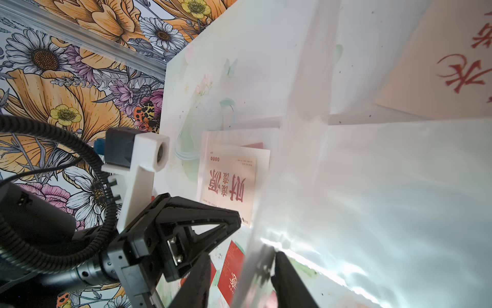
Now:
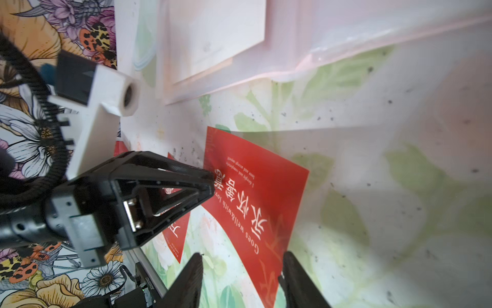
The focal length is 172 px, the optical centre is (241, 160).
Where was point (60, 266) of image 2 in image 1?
[85, 297]
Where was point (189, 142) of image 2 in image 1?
hidden
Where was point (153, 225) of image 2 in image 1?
moved
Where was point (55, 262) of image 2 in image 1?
[83, 293]
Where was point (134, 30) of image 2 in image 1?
[178, 127]
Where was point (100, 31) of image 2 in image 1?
[148, 107]
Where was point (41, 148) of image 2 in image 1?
[91, 197]
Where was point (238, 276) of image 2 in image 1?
out of view
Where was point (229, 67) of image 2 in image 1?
[247, 225]
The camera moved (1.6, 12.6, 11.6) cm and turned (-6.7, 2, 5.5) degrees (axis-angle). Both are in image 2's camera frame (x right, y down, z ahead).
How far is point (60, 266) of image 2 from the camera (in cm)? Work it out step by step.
Match in image 1: (85, 297)
Lens distortion: small, but non-square pixels can throw off triangulation
Depth ≈ 50.3 cm
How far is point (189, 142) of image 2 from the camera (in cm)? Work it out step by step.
Match in image 1: hidden, so can't triangulate
Depth ≈ 23.0 cm
